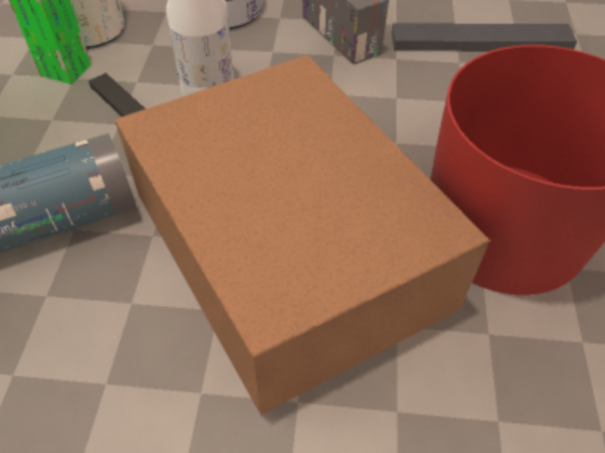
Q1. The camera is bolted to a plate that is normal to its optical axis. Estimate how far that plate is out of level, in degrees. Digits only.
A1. 41

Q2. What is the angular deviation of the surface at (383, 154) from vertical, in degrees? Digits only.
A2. 90

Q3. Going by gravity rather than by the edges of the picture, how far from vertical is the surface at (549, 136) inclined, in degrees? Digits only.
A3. 4

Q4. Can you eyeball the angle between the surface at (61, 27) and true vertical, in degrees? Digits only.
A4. 0

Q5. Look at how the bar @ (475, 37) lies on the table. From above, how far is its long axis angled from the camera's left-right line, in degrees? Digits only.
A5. 0

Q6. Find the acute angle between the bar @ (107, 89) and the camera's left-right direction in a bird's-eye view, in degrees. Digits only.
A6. 49

